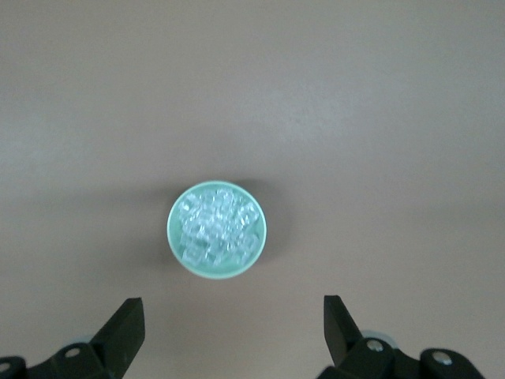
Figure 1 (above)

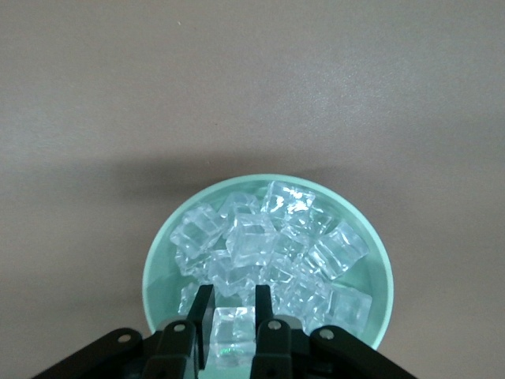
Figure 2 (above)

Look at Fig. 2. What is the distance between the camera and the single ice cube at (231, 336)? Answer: ~13.7 cm.
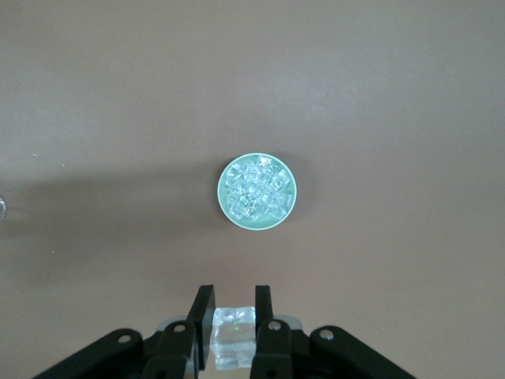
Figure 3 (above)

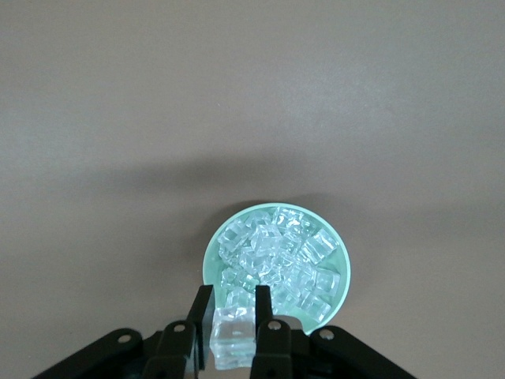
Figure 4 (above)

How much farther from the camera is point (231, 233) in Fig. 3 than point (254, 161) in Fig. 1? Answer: 14.2 cm.
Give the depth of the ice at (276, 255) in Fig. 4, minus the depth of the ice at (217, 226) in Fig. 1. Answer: -13.4 cm.
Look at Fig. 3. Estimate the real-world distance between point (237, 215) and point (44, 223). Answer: ~38.9 cm.
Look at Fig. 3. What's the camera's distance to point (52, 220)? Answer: ~59.6 cm.
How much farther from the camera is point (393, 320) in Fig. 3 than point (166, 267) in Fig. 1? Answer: 15.0 cm.
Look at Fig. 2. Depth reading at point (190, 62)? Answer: ~19.4 cm.
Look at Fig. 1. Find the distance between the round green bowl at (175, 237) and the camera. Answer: ~42.2 cm.
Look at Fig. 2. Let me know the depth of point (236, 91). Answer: ~19.7 cm.
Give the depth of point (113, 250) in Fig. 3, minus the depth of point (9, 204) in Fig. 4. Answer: 27.0 cm.
